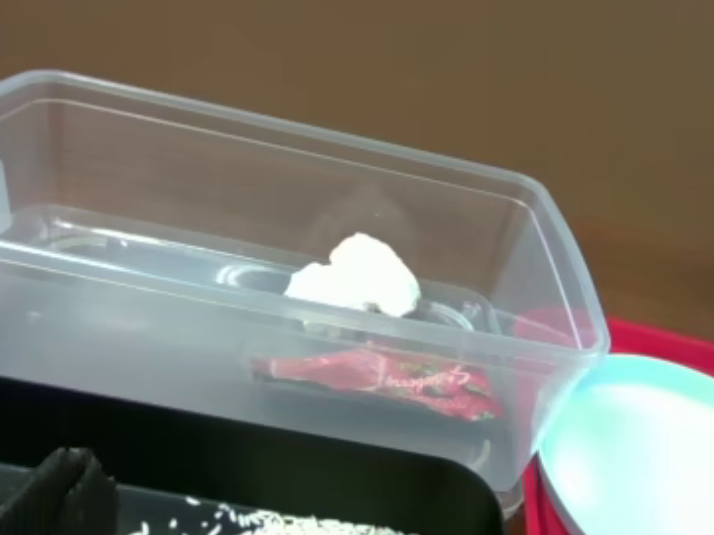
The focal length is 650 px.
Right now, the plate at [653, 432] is 32 centimeters from the gripper tips.
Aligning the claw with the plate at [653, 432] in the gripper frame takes 14 centimeters to the right and 19 centimeters down.
